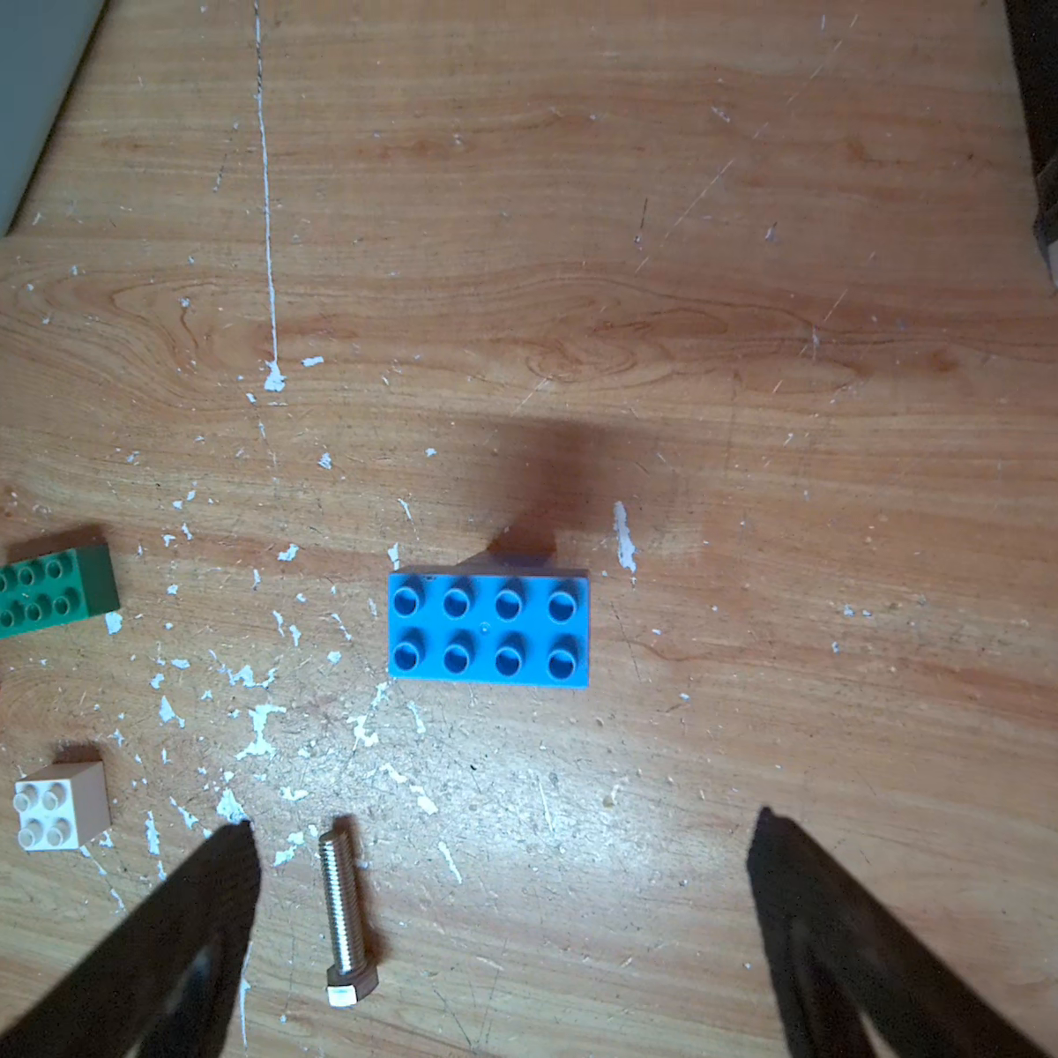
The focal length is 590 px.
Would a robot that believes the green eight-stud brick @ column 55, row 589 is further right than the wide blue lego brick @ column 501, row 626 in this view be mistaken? Yes
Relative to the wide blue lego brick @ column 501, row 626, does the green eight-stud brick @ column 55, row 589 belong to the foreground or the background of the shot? The background
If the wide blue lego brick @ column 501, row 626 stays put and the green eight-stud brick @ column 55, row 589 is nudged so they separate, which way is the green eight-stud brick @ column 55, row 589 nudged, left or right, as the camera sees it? Left
